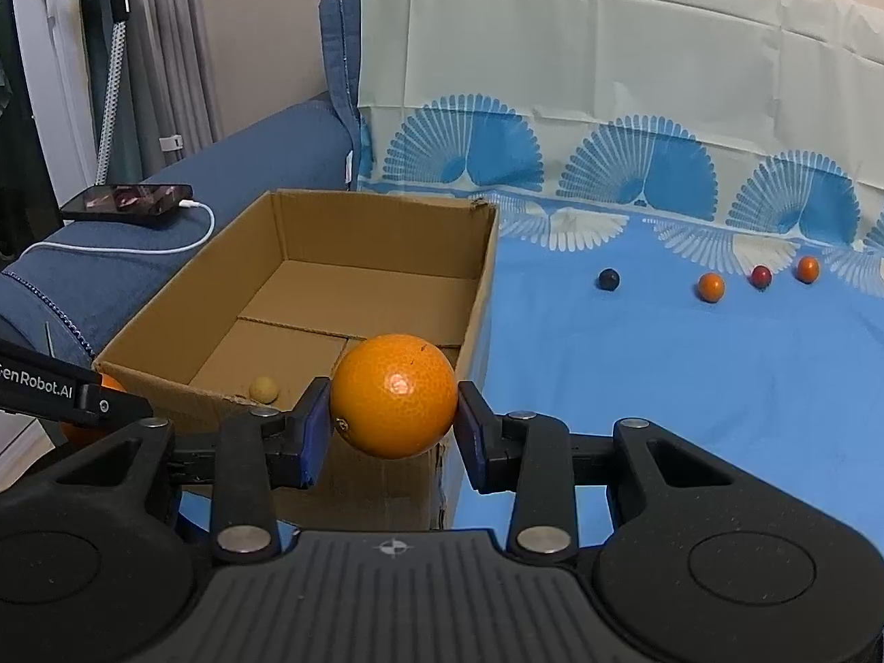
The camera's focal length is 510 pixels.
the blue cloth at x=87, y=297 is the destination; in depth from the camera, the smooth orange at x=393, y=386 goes farther
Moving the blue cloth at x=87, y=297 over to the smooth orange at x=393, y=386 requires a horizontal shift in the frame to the right.
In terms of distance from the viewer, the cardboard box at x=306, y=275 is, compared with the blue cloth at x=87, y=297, farther.
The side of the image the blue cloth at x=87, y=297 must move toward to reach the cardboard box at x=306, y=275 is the right.
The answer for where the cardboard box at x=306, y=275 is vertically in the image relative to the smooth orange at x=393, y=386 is up.
